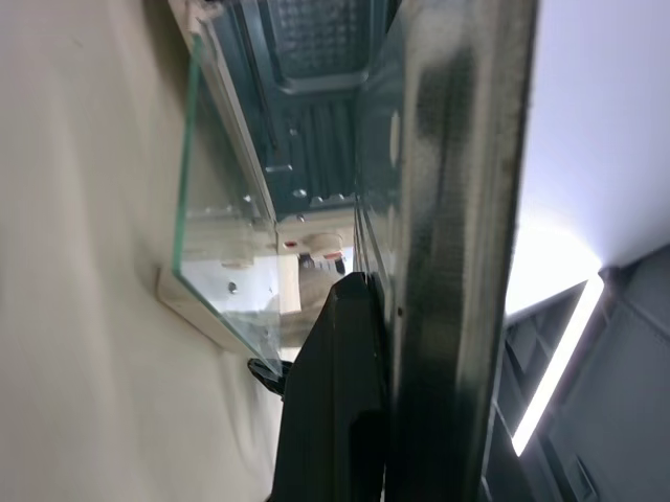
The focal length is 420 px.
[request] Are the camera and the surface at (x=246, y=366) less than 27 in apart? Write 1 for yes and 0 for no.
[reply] 1
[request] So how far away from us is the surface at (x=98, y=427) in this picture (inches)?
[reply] 5.4
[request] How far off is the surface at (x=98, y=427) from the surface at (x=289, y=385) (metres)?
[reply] 0.108
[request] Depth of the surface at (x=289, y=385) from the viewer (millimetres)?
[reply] 65
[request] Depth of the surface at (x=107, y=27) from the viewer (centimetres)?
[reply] 16.1
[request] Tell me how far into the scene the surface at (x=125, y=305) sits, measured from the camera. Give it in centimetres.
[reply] 15.7
